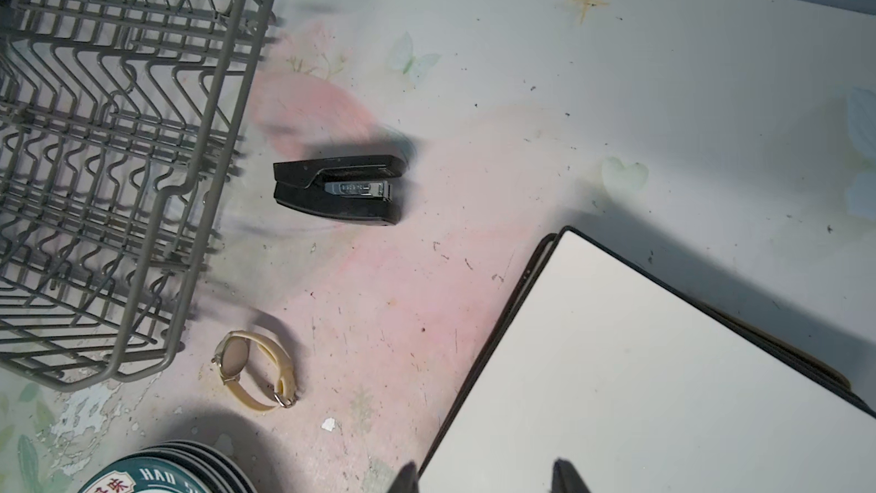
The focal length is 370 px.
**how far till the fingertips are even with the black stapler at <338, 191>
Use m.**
0.22m

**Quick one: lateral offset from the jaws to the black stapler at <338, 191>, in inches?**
left by 4in

